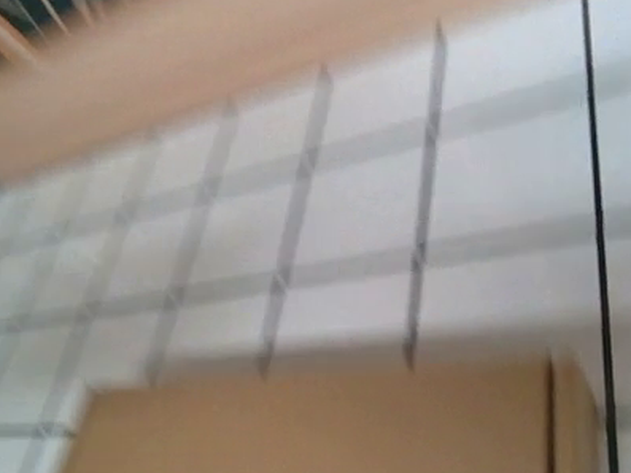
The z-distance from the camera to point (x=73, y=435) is 0.362 m.
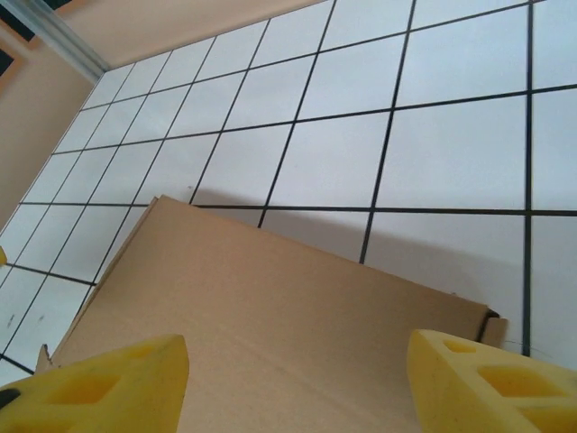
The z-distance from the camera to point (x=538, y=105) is 0.248 m.
